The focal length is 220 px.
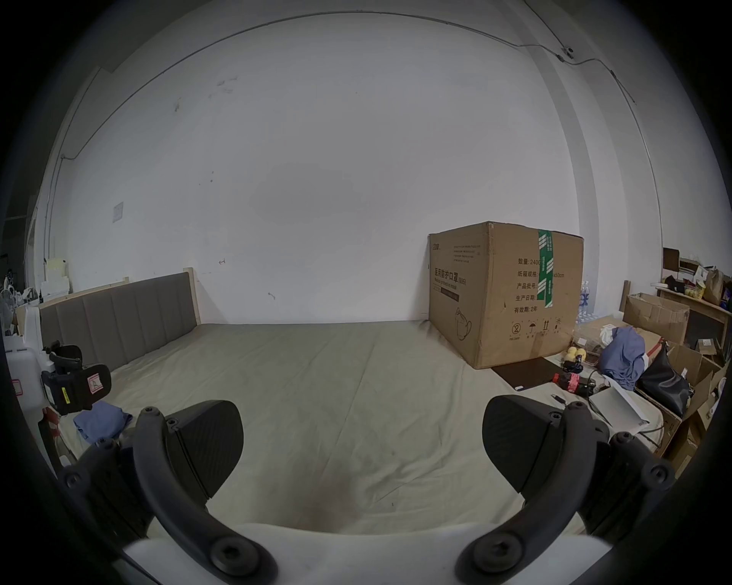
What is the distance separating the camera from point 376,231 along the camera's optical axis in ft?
3.798

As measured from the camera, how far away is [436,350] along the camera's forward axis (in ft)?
2.731

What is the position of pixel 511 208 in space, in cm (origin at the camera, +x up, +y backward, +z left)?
(55.6, -114.7, -95.5)

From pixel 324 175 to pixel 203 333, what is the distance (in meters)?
1.131

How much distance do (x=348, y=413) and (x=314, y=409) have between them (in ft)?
0.292

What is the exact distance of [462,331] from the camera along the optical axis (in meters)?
0.792

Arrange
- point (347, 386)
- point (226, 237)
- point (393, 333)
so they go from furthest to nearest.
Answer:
1. point (226, 237)
2. point (393, 333)
3. point (347, 386)

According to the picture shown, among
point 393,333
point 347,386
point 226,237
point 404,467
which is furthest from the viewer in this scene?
point 226,237

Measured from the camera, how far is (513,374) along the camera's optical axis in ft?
1.935

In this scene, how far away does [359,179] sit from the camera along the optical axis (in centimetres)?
109.7

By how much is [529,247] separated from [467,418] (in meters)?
0.568

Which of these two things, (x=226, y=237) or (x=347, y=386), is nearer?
(x=347, y=386)

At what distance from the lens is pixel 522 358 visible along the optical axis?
66.1 cm

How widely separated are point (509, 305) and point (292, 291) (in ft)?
3.512

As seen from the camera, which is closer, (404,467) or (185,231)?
(404,467)

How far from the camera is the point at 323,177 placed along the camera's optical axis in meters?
1.086

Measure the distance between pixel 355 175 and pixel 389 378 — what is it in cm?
103.4

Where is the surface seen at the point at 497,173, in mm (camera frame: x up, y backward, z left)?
(778, -1097, -850)

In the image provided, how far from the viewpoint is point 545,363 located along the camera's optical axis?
0.610 m

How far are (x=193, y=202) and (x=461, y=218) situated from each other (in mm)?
1715

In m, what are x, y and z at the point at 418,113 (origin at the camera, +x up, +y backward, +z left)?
(1.113, -1.012, -0.326)

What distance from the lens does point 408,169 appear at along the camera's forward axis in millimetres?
1091

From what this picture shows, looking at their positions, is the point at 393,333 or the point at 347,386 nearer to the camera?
the point at 347,386
